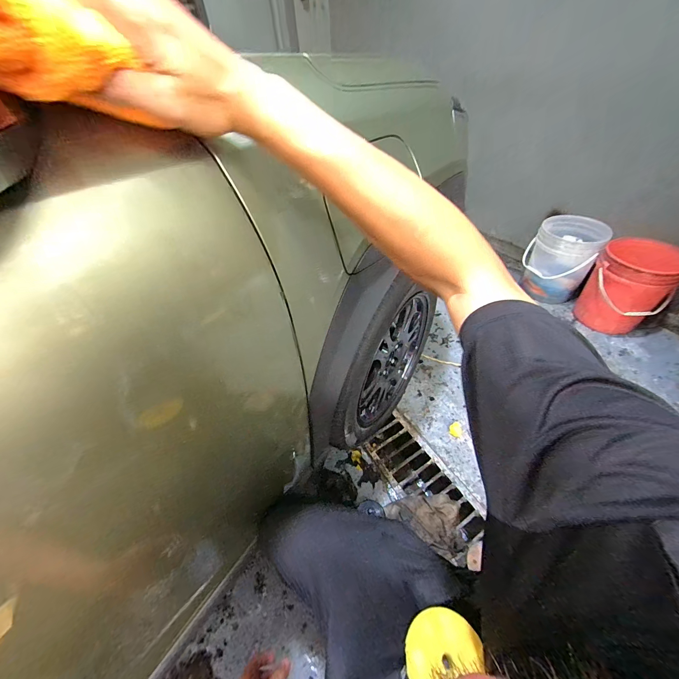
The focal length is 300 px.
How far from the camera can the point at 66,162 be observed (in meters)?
0.226

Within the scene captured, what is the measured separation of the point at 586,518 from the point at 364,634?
0.460 m

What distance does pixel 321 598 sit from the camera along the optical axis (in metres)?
0.491

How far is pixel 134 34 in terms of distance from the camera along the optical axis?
194 mm

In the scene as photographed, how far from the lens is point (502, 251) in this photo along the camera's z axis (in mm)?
1898

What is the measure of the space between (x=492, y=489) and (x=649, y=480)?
0.134 m

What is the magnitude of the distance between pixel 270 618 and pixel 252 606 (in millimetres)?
58

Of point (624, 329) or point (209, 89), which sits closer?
point (209, 89)

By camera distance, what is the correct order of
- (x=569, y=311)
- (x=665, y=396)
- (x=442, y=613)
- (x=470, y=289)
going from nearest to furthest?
(x=470, y=289), (x=442, y=613), (x=665, y=396), (x=569, y=311)

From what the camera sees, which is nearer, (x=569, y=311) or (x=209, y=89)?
(x=209, y=89)

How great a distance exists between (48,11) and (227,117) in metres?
0.107

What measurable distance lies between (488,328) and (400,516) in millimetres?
880

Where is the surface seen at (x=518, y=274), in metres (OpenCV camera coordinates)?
(1.014, -0.368, 1.691)

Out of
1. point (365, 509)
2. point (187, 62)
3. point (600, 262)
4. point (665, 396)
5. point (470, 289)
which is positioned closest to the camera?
point (187, 62)

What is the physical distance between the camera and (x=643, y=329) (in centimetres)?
130.8

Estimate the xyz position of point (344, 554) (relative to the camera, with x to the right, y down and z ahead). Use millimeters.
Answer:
(8, 371, 514)

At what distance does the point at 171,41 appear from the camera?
20.5 cm

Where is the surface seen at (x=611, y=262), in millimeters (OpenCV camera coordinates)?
(1133, -320, 1241)

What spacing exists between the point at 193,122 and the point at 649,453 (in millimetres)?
381

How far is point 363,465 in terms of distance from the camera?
107.1 centimetres

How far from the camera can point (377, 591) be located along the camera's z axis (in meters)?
0.478

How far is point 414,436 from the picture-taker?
1.143 meters
